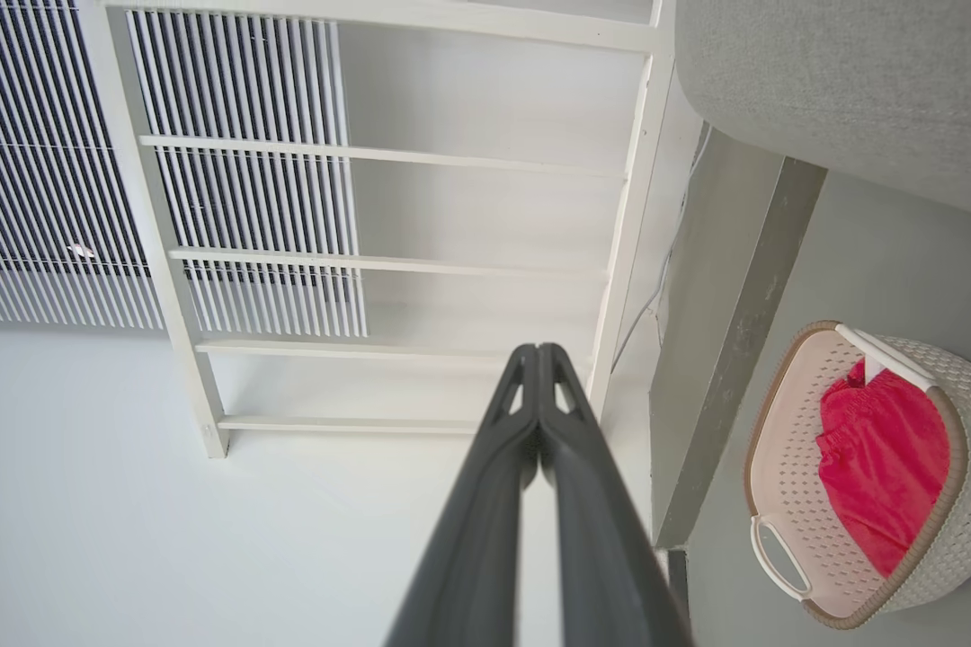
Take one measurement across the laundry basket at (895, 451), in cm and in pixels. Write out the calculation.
Physical span ≈ 29.7 cm
Edges: (806, 608), (951, 354)
Span in pixels = sqrt((951 - 806)^2 + (608 - 354)^2) = 292 px
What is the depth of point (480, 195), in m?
1.006
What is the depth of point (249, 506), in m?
0.948
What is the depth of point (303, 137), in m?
0.750
